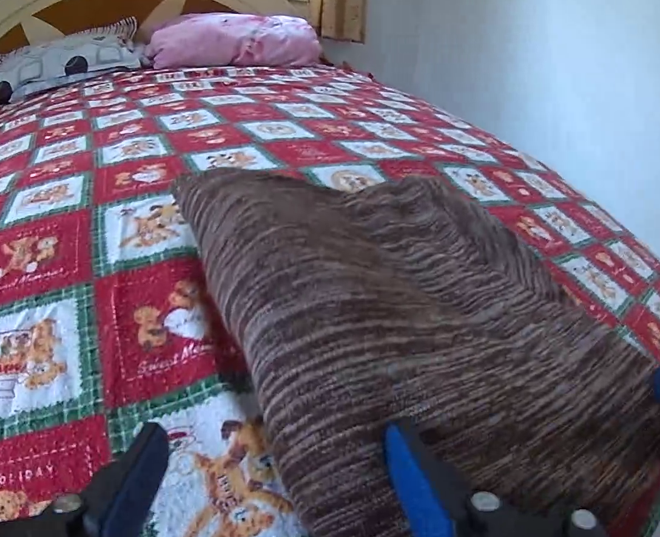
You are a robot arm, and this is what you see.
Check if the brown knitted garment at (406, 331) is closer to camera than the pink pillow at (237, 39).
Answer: Yes.
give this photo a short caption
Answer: brown knit fabric on a festive bedspread
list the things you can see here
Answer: bed, patterned bedspread, brown knit cloth, pillows, headboard, wall, gripper fingers
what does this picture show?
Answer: a brown striped knitted cloth lies on a bed with a red, white and green patchwork-style cover, with pillows at the far end and gripper fingers in the foreground.
